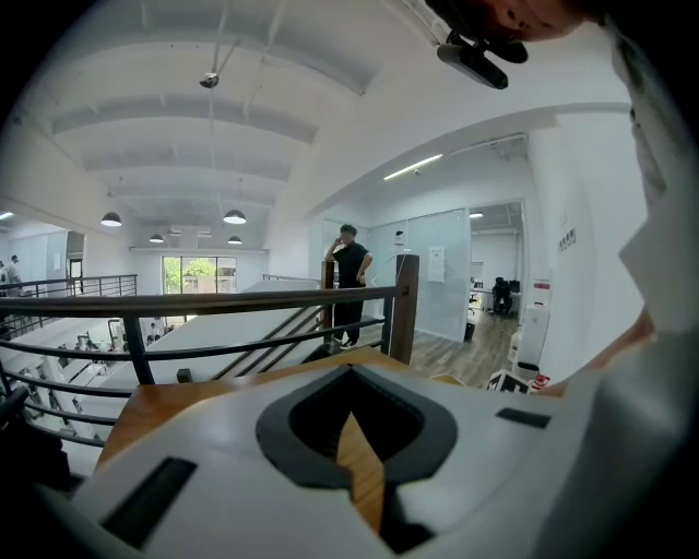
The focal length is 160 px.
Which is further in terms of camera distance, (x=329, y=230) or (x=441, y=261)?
(x=329, y=230)

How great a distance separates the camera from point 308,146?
2.811m

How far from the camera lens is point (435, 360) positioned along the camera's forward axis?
2.066 m

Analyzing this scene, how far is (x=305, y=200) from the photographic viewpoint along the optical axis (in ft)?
9.574

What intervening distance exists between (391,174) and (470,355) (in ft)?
8.928

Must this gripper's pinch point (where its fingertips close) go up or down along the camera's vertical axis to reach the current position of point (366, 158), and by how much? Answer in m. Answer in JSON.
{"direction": "up", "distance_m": 1.435}

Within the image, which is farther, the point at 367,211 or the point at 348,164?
the point at 367,211

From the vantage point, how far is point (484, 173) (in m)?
2.057

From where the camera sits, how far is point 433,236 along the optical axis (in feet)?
10.048

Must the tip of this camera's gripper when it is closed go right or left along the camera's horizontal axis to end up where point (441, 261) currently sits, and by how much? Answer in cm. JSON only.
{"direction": "right", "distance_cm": 179.3}

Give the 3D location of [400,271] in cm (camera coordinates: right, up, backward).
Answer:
(42.5, 9.5, -133.6)

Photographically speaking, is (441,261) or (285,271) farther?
(285,271)

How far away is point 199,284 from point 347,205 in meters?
5.522

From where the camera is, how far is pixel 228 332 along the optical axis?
1.794m

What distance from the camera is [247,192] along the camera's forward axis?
4285 mm

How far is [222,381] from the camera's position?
440 millimetres

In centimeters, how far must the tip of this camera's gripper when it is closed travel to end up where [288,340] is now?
76.0

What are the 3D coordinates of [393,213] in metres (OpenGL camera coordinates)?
(1.079, 1.683, -3.751)

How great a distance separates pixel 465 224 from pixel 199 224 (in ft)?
25.029

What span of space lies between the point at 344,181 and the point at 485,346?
3.405m

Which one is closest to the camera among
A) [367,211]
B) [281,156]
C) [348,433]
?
[348,433]

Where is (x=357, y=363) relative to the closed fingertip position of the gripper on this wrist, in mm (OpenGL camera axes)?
(29, -298, -568)

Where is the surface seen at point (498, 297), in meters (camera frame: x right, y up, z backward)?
(4.316, -0.429, -3.798)

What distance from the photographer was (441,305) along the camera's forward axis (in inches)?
117.17

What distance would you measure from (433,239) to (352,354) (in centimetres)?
311.2

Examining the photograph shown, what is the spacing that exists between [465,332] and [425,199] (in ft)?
9.113

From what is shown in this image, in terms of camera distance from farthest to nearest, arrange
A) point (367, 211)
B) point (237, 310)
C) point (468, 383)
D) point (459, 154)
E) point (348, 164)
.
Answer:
point (367, 211) → point (459, 154) → point (348, 164) → point (468, 383) → point (237, 310)
